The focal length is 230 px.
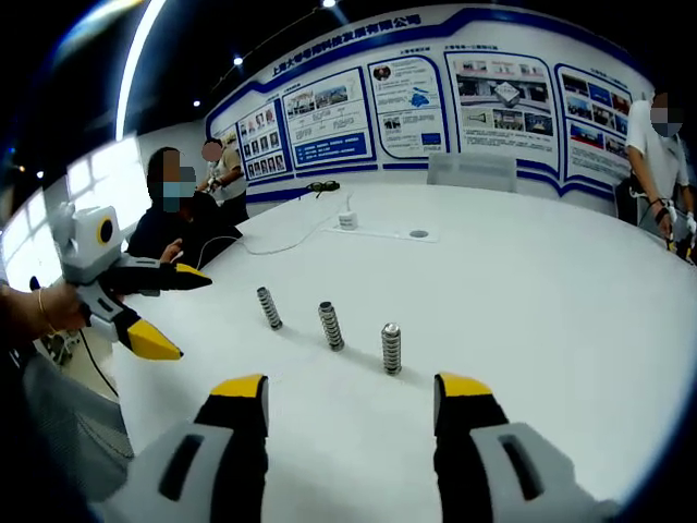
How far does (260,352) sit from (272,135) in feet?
10.715

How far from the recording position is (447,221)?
514mm

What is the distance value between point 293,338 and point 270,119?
3.289m

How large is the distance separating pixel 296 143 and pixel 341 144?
68.8 centimetres

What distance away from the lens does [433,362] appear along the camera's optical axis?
19.8 centimetres

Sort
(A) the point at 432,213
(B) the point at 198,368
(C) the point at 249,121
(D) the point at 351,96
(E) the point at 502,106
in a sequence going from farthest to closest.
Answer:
1. (C) the point at 249,121
2. (D) the point at 351,96
3. (E) the point at 502,106
4. (A) the point at 432,213
5. (B) the point at 198,368

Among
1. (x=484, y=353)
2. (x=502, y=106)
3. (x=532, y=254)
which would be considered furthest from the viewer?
(x=502, y=106)

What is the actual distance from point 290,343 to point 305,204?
2.424 feet

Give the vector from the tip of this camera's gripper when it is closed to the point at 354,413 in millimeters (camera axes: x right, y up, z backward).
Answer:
(-3, -59, -39)

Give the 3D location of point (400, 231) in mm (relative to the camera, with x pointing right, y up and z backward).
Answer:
(104, 83, -490)

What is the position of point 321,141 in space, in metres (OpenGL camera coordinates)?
(-0.363, 1.500, -2.364)

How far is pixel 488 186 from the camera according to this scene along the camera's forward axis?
823mm

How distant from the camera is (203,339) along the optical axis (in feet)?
0.864

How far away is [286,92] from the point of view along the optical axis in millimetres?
2168

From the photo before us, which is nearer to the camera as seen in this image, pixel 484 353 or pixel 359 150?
pixel 484 353

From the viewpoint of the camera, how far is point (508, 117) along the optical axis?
1264mm

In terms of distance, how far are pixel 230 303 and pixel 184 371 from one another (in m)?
0.145

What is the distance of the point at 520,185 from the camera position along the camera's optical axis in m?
1.532

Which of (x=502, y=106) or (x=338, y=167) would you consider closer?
(x=502, y=106)

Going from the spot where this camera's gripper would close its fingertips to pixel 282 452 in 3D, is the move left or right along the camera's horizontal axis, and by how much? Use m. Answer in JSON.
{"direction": "left", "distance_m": 0.061}

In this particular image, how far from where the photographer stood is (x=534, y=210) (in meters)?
0.546

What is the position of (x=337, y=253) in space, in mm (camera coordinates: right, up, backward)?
(-30, 31, -440)

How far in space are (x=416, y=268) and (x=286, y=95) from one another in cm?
302.9

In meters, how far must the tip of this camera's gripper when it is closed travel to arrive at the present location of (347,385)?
0.081

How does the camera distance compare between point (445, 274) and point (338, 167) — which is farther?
point (338, 167)

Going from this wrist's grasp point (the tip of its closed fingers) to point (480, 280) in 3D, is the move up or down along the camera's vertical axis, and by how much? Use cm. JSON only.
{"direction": "up", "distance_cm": 4.5}

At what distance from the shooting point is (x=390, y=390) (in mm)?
180
